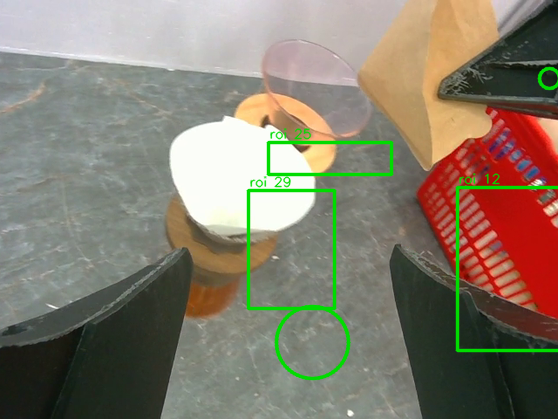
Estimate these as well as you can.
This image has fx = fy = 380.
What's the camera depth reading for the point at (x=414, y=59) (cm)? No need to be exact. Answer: 25 cm
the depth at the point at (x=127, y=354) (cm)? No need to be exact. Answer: 9 cm
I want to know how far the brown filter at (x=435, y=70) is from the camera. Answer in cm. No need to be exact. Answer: 26 cm
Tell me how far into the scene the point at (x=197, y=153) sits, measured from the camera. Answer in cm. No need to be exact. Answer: 27 cm
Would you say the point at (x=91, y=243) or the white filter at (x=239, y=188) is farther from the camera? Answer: the point at (x=91, y=243)
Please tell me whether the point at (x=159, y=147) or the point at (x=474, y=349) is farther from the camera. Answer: the point at (x=159, y=147)
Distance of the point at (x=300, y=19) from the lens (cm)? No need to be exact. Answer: 62 cm
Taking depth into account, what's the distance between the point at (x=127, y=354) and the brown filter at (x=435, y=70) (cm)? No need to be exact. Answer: 26 cm
